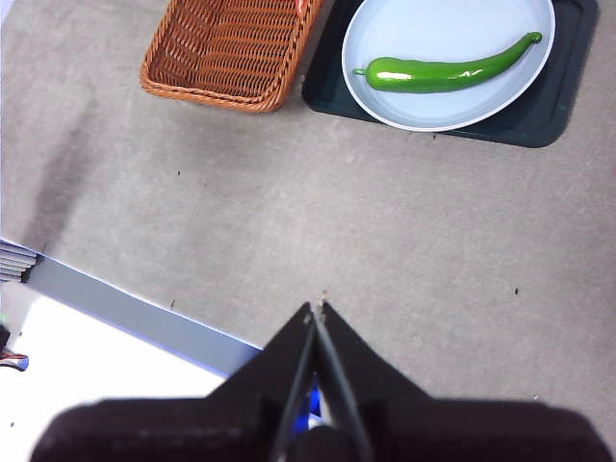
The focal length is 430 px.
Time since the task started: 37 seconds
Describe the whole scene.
A grey, speckled surface is seen from above, with a brown wicker basket and a black tray holding a pale round plate near the top. A long green pepper lies on the plate. Dark gripper fingers reach in from the bottom, and a bright white area is visible at the lower left.

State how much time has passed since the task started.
37 seconds have passed since the task started.

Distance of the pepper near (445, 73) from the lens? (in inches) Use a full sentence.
The estimated depth of the pepper near (445, 73) from the camera is 16.1 inches.

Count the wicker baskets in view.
There is one wicker basket.

